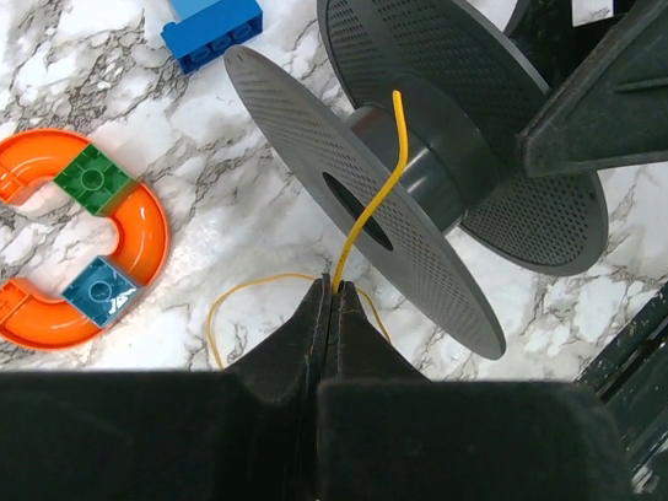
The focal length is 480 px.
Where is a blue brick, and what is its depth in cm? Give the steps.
Position in the image: (102, 290)
Edge pixels: (80, 272), (121, 311)
Apparent span = sqrt((121 - 80)^2 + (311 - 272)^2) = 57 px
Actual span: about 3.4 cm
Depth = focal length * actual span / apparent span = 480 * 3.4 / 57 = 28.6 cm
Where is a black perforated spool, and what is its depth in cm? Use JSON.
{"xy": [490, 77], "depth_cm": 17.2}
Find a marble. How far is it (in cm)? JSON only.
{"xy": [64, 14], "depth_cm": 31.7}
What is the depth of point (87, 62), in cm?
32.0
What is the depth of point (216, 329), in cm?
33.5
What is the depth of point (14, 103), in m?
0.311
